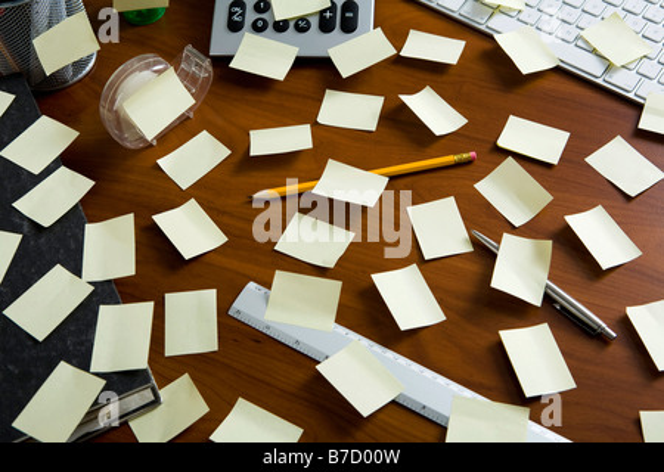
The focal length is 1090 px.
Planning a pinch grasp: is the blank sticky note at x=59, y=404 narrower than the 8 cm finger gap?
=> yes
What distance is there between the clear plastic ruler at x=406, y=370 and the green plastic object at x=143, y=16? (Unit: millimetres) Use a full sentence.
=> Between the clear plastic ruler at x=406, y=370 and the green plastic object at x=143, y=16, the distance is 411 mm.
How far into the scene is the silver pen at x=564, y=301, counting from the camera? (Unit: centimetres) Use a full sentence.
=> Seen from the camera, the silver pen at x=564, y=301 lies at a depth of 81.9 cm.
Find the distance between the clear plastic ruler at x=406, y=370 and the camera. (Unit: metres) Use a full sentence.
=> The clear plastic ruler at x=406, y=370 lies at roughly 0.803 m from the camera.
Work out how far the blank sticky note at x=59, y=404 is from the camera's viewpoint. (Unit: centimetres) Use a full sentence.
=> The blank sticky note at x=59, y=404 appears at a camera distance of 79.3 cm.
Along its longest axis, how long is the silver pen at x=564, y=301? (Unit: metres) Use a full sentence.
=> Based on the photo, the length of the silver pen at x=564, y=301 is estimated at 0.133 m.
